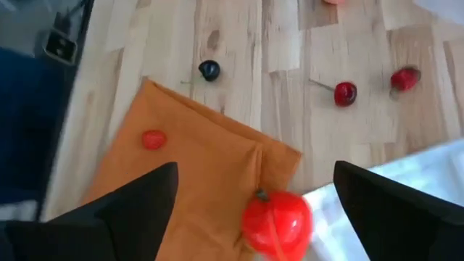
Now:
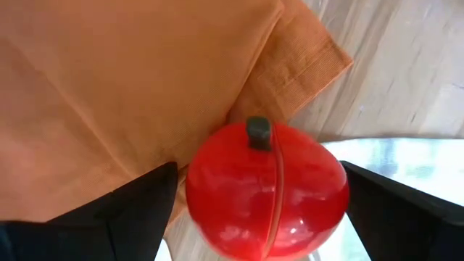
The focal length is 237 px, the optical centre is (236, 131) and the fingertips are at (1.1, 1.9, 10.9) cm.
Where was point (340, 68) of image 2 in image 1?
[297, 158]
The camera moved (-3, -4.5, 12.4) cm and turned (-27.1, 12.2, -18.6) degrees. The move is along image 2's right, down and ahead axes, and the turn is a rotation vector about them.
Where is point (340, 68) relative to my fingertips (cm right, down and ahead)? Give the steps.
In image 1: (297, 158)
Lens distortion: small
With the camera's turn undone = (297, 158) rotated by (27.1, -12.2, 18.6) degrees = (253, 55)
Parallax in x = 253 − 340 = -87 px
Pixels from centre = 253 − 236 = 17 px
Depth = (focal length × move right − pixels from centre × move ahead) / parallax = (237 × (-3) − 17 × 12.4) / (-87) = (-711 − 210.8) / (-87) = -921.8 / (-87) = 10.6 cm
Right of the camera = (x − centre x) × depth / focal length = (340 − 236) × 10.6 / 237 = 4.7 cm
Down from the camera = (y − centre y) × depth / focal length = (68 − 131) × 10.6 / 237 = -2.8 cm
Offset = (right, down, depth) − fingertips = (4.7, -2.8, 10.6) − (1.1, 1.9, 10.9) = (3.6, -4.7, -0.3) cm
If I closed now, would that point be between the fingertips? no
